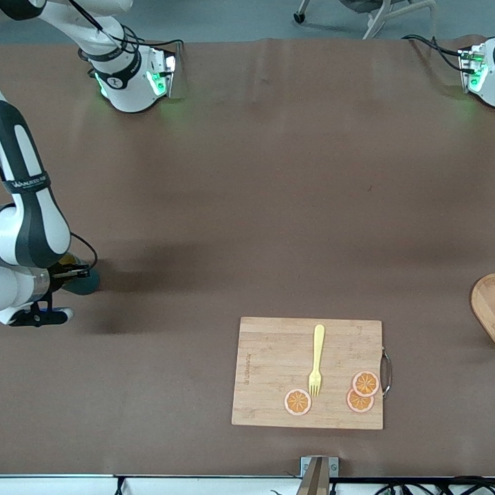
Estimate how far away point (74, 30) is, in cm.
103.0
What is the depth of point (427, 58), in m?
1.346
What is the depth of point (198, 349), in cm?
105.7
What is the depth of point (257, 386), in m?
1.009
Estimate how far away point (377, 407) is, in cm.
98.6
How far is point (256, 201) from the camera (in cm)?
118.8
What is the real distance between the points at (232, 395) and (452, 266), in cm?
60.4
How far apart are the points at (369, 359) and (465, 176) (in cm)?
55.1
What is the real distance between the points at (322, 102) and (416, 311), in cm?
64.0
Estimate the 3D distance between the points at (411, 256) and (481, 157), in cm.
35.2
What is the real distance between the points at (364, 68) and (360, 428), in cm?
97.7
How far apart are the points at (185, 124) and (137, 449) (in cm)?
83.8
